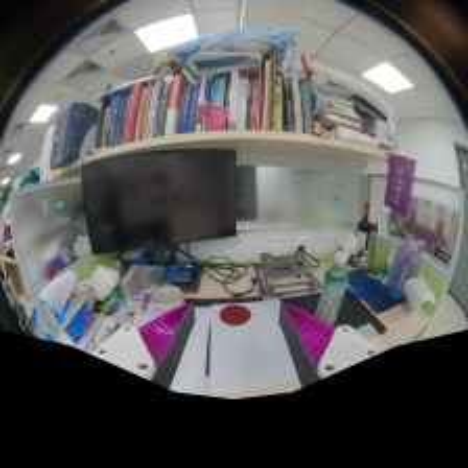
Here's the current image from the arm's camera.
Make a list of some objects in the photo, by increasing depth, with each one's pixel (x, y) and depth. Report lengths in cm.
white paper sheet: [189, 377], 27.9 cm
white paper sheet: [251, 356], 33.8 cm
book: [235, 80], 40.6 cm
book: [243, 78], 41.1 cm
book: [155, 92], 41.8 cm
book: [164, 99], 42.8 cm
book: [130, 115], 42.8 cm
book: [174, 99], 43.0 cm
book: [255, 101], 44.1 cm
book: [195, 92], 45.4 cm
book: [184, 105], 46.6 cm
dark red disc: [232, 316], 47.4 cm
black computer monitor: [153, 199], 55.1 cm
dark wine bottle: [362, 228], 67.9 cm

